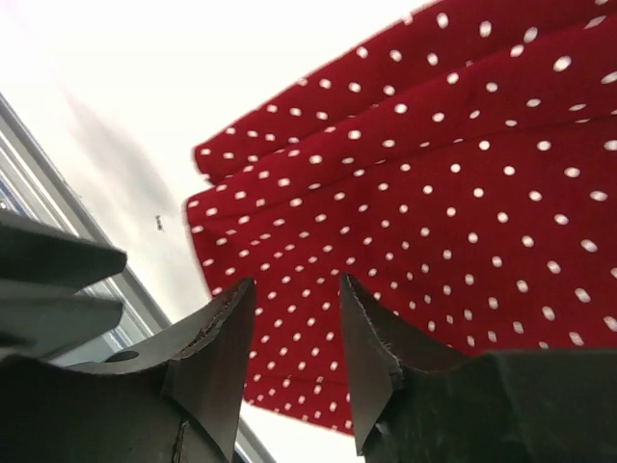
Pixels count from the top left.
Question: Tell me which of the spot at (244, 361) and the spot at (185, 313) is more distant from the lens.
Answer: the spot at (185, 313)

Question: Tell me which of the spot at (198, 441) and the skirt at (463, 193) is more distant from the lens.
Answer: the skirt at (463, 193)

Question: Depth of the spot at (475, 313) from the viewer?
Answer: around 15.6 cm

Question: Say how far the spot at (496, 257) is from the skirt at (463, 193).
Answer: around 2.7 cm

Question: how far away is the spot at (359, 148) from the spot at (481, 284)
Answer: around 7.1 cm

